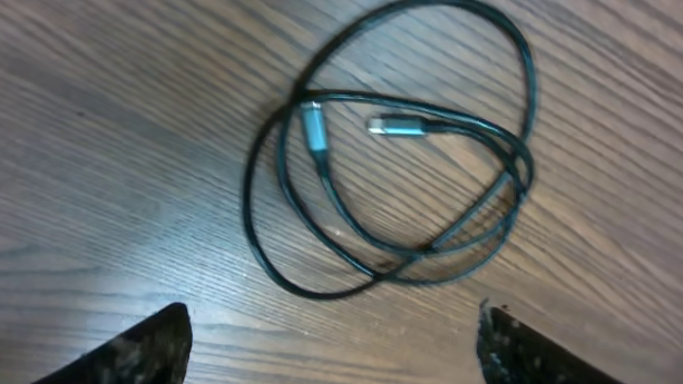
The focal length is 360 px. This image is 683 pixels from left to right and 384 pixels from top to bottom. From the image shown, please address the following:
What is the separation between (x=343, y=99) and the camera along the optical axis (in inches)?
7.12

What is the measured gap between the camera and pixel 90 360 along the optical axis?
0.202 feet

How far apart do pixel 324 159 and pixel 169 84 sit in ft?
0.269

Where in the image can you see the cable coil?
(403, 161)

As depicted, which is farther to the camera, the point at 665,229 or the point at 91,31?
the point at 665,229

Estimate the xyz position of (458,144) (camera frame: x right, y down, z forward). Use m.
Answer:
(0.066, -0.027, 0.206)

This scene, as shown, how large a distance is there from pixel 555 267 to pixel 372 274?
13.8 cm

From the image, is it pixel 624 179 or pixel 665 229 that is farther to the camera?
pixel 665 229

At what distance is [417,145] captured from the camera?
7.94 inches

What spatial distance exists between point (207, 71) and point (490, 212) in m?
0.182

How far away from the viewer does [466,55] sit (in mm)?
187

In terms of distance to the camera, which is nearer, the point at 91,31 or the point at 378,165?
the point at 91,31

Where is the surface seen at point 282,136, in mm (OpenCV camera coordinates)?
(-30, -28, 182)

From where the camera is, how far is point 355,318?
247 millimetres

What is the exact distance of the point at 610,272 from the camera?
0.271 meters

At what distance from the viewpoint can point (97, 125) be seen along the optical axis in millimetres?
169

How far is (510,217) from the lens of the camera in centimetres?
22.9

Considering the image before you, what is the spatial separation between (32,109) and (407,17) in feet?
0.586
